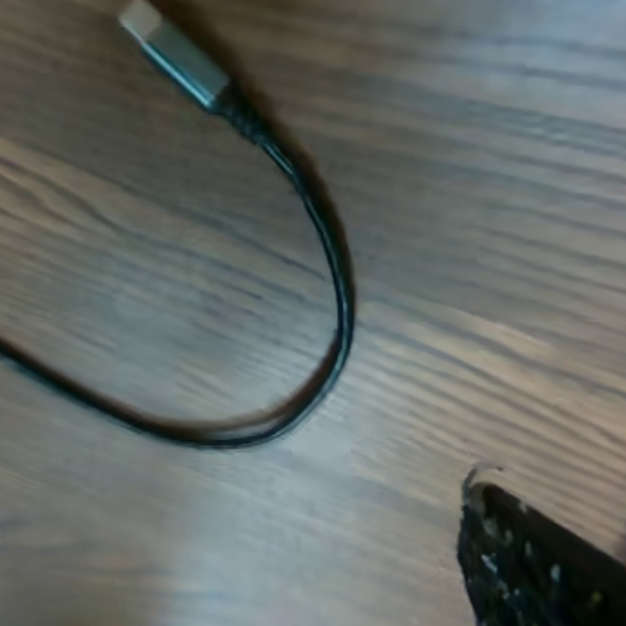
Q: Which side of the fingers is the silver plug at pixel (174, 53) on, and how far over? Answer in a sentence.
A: The off-center distance of the silver plug at pixel (174, 53) from the gripper centerline is 0.5 in to the left.
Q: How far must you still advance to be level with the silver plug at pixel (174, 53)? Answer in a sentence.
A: Depth-wise, along the approach, the silver plug at pixel (174, 53) lies in front of the fingers by 3.1 in.
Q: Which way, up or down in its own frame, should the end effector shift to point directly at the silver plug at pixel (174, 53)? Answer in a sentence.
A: To aim directly at the silver plug at pixel (174, 53), the end effector must shift, in its own frame, up.
